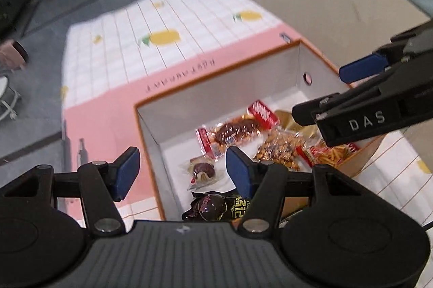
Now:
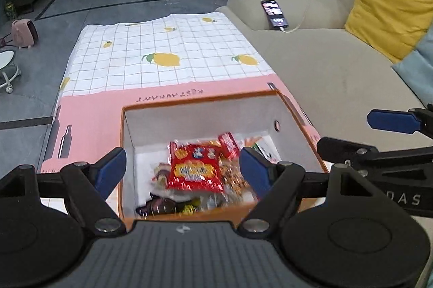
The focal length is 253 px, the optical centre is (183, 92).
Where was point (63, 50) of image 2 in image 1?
[56, 59]
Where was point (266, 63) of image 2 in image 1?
[271, 14]
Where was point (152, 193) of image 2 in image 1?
[194, 192]
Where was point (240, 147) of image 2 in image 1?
[274, 112]
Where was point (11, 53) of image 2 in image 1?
[4, 79]
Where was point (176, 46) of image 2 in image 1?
[170, 21]
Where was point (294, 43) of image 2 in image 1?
out of view
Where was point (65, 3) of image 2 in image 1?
[45, 13]
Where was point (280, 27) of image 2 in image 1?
out of view
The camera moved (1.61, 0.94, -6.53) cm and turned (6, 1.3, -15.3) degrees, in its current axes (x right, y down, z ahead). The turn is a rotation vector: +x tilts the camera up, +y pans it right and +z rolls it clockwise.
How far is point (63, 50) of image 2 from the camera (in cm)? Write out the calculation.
Match in image 1: (56, 59)
Lens distortion: too large to triangulate
Depth by eye: about 166.3 cm
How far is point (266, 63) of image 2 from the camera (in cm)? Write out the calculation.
Match in image 1: (271, 14)
Lens distortion: too large to triangulate
Depth by eye: about 73.7 cm
